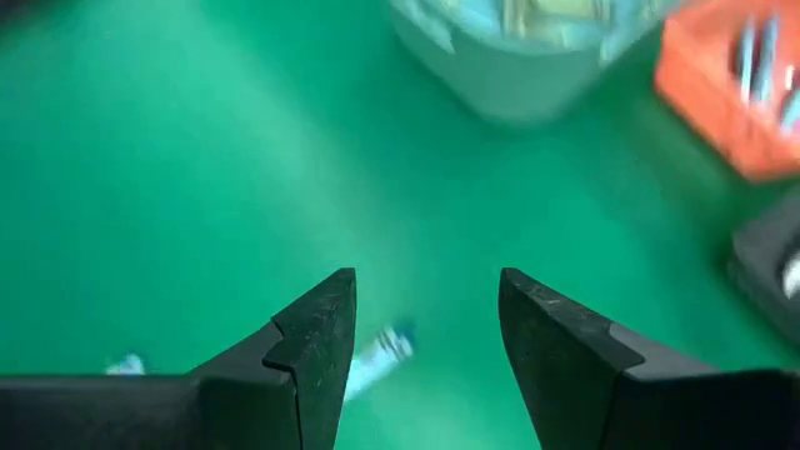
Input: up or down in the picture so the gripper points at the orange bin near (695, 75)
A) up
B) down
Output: A)
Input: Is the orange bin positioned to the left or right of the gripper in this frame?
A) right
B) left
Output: A)
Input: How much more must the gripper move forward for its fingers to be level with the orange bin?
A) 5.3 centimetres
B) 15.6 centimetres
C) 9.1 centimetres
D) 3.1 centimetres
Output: B)
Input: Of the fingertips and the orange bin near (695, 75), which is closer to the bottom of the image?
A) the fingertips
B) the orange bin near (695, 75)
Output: A)
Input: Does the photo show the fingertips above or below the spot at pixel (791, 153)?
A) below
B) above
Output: A)
